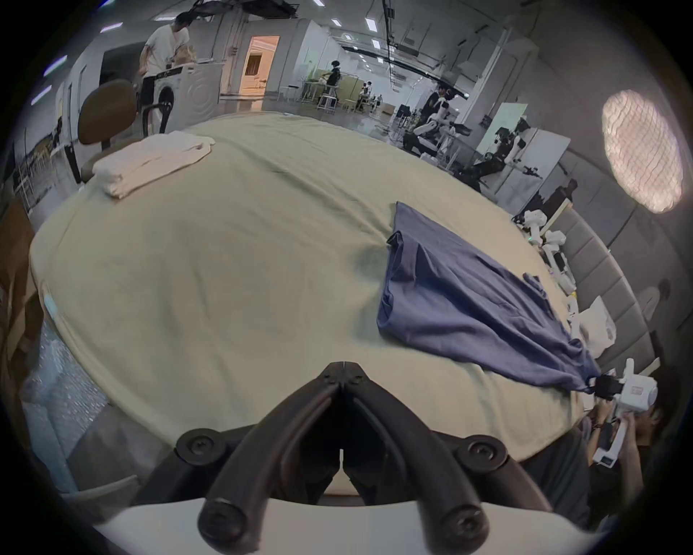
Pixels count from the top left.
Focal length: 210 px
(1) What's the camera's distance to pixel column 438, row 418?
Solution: Roughly 15.7 centimeters.
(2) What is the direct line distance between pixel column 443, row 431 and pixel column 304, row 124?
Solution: Around 100.2 centimeters, point to point.
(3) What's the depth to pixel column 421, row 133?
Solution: Close to 309.3 centimeters.
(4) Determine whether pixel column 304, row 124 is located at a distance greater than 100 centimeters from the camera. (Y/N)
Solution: N
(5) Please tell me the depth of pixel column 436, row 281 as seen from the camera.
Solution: About 25.3 centimeters from the camera.
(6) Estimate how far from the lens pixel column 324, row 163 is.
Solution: Close to 42.9 centimeters.
